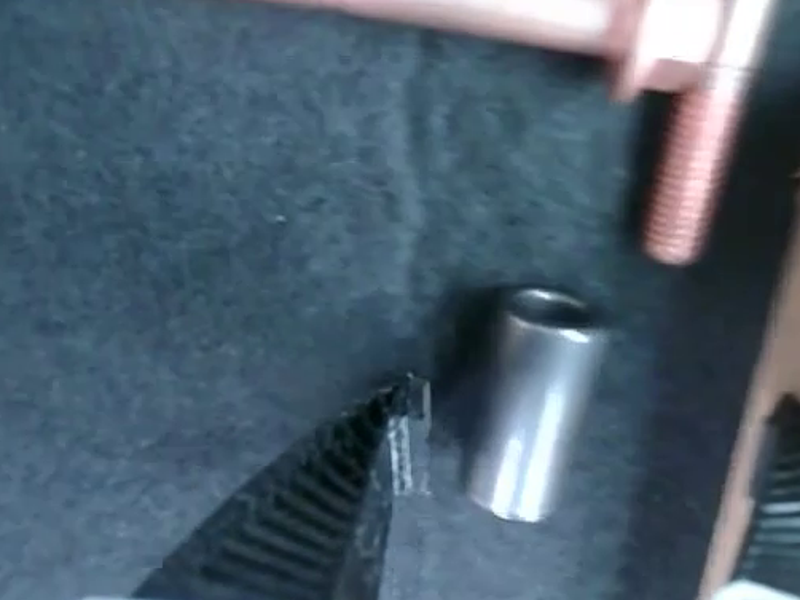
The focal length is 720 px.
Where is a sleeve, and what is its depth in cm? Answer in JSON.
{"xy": [534, 399], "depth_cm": 11.6}
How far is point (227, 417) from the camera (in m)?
0.128
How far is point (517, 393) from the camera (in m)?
0.117
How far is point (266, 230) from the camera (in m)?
0.114
